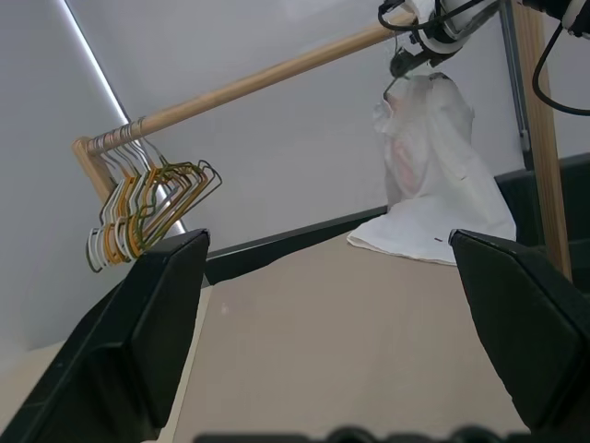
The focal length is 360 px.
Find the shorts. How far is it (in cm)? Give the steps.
Position in the image: (430, 175)
Edge pixels: (426, 260), (461, 96)
Span in the image = sqrt((461 - 426)^2 + (260 - 96)^2) = 168 px
True span ≈ 24.3 cm
Distance = focal length * true span / span in the image = 360 * 24.3 / 168 = 52.1 cm
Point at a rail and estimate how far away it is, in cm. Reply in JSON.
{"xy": [259, 82], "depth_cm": 62.2}
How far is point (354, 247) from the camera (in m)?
0.602
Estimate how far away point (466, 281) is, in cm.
9.6
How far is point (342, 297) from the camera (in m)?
0.484
